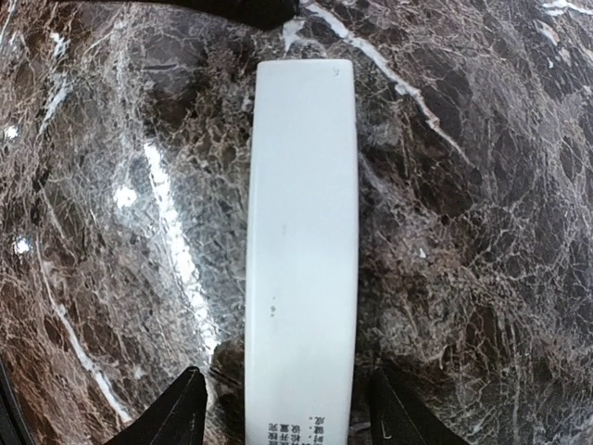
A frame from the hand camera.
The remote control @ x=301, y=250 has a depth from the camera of 7.9cm.
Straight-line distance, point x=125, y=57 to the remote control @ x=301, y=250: 12.5cm.
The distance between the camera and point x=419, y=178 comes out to 10.2cm.
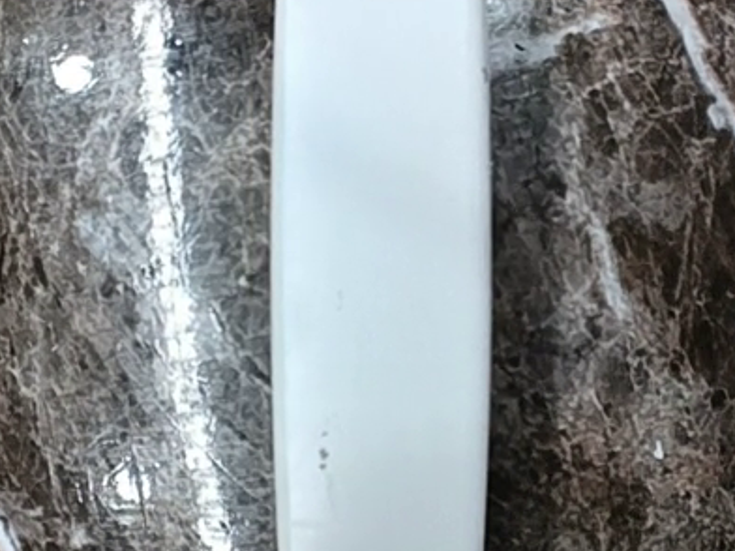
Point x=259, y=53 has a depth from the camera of 11.0cm.
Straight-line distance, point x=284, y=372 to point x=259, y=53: 6.0cm.
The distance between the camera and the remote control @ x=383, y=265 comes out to 8.0cm.
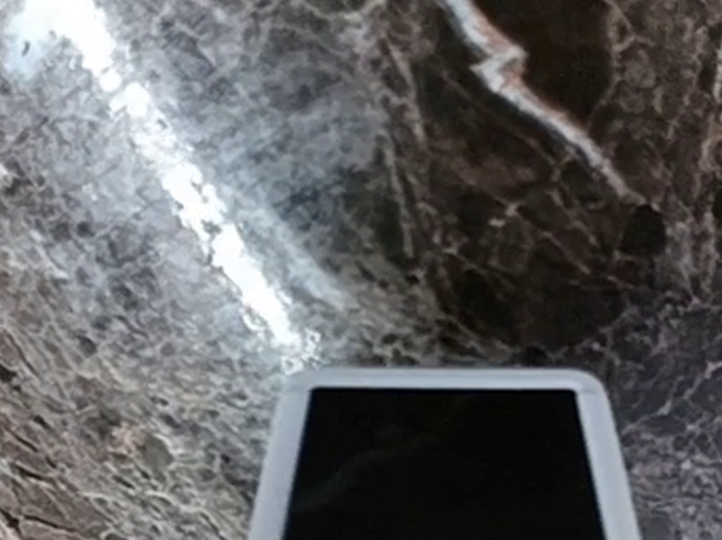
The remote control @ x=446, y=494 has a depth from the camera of 5.4cm.
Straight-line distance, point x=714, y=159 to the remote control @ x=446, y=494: 4.8cm.
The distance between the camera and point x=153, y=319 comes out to 9.1cm.
